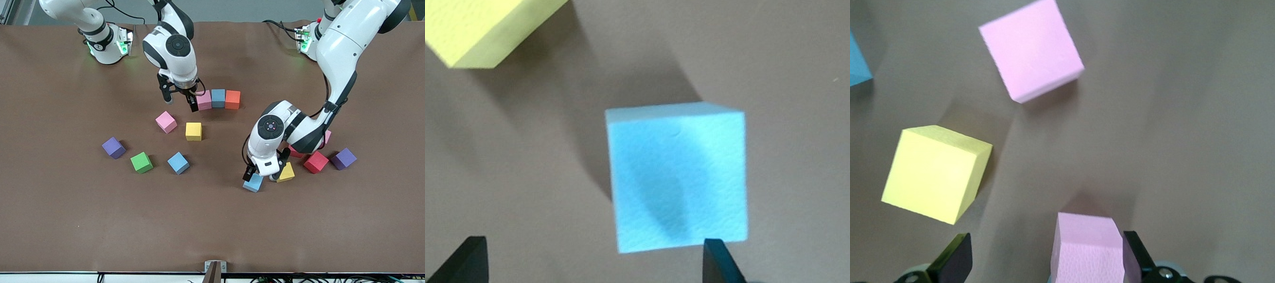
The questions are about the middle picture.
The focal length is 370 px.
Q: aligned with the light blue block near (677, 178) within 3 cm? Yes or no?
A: No
